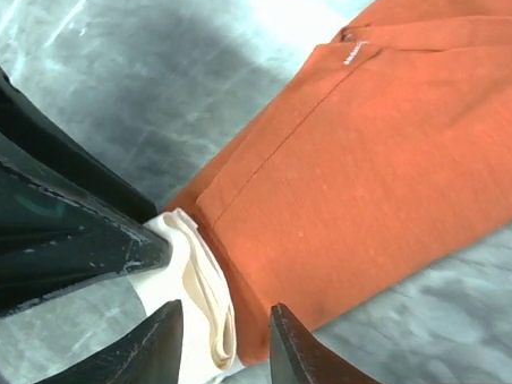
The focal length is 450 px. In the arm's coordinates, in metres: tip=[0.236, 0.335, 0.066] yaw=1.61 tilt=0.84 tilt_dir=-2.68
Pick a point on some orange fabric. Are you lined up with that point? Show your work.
Orange fabric: pixel (424, 129)
Spot straight below the gripper: (268, 290)
Offset right in the picture ~ 0.057 m
Offset up in the picture ~ 0.062 m
Picture right, in the arm's axes = (cos(yaw), sin(yaw)) = (cos(1.61), sin(1.61)) = (-0.039, 0.999)
Picture up, in the arm's axes = (-sin(yaw), cos(yaw)) = (-0.999, -0.039)
Move = offset right * picture right + offset up * picture up = 0.057 * (-0.039, 0.999) + 0.062 * (-0.999, -0.039) = (-0.064, 0.055) m
Target = tip + move = (0.236, 0.335) + (-0.064, 0.055) = (0.172, 0.390) m
Distance to move = sqrt((-0.064)**2 + 0.055**2) = 0.084 m
Lined up (within 0.02 m)? 0.084 >= 0.02, so no
